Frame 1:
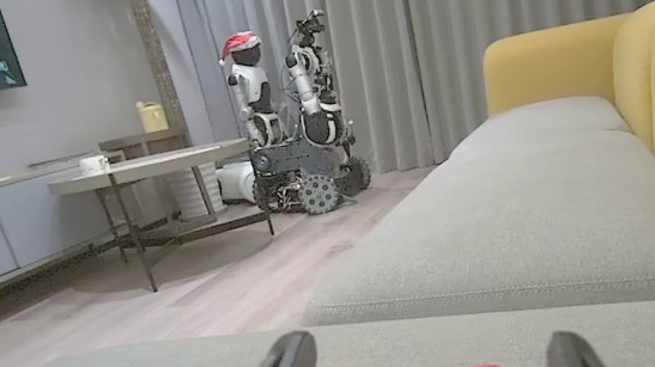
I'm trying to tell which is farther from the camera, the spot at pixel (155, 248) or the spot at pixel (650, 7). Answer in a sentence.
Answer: It's the spot at pixel (155, 248).
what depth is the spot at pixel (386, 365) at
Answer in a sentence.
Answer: Its depth is about 44 centimetres.
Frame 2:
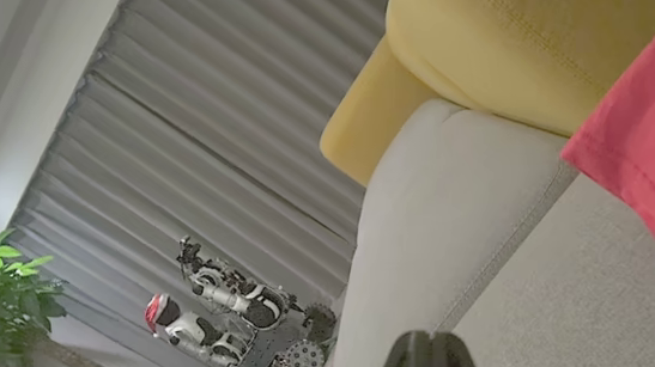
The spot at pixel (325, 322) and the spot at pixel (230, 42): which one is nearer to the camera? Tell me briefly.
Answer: The spot at pixel (325, 322).
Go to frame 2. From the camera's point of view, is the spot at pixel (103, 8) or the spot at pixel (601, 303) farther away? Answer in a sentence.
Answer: It's the spot at pixel (103, 8).
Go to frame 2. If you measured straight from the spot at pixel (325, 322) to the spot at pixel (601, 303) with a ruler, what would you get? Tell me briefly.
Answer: Estimated: 317 centimetres.
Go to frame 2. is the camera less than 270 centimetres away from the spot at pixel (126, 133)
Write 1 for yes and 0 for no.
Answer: 0
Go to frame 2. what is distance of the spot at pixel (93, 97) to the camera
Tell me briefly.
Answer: About 405 centimetres from the camera.
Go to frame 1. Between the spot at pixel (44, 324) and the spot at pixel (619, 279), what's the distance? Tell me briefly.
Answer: roughly 213 centimetres
